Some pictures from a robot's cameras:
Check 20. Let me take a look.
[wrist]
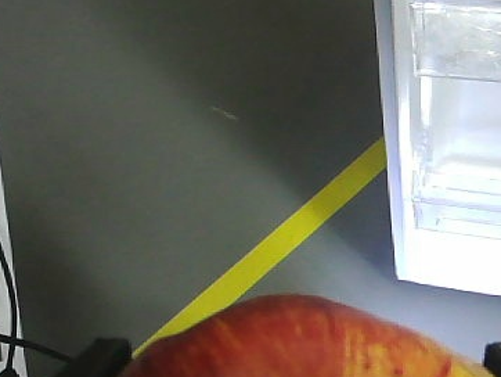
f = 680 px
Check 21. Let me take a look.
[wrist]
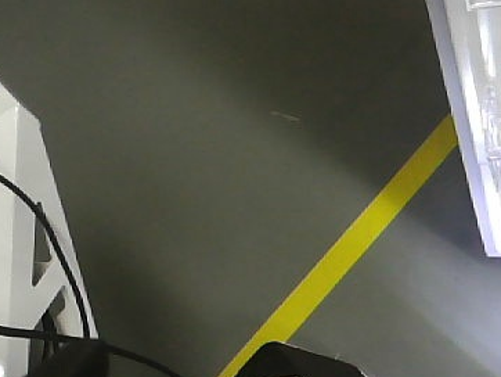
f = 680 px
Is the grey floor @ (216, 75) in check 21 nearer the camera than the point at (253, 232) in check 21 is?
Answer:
No
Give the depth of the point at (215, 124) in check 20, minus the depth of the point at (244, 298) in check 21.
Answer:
20.1 centimeters
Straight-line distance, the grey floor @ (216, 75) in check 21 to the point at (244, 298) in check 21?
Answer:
~55.5 centimeters
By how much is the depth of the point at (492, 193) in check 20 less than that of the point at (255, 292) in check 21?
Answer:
51.1 centimeters
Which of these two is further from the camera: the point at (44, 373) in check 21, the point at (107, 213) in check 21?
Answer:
The point at (107, 213) in check 21
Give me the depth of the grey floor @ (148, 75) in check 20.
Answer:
~155.2 centimeters
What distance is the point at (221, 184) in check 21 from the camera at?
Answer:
~138.8 centimeters
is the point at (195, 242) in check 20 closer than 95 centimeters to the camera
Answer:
No
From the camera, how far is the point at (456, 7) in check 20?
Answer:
~46.0 centimeters
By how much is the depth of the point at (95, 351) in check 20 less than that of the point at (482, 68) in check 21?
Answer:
48.4 centimeters
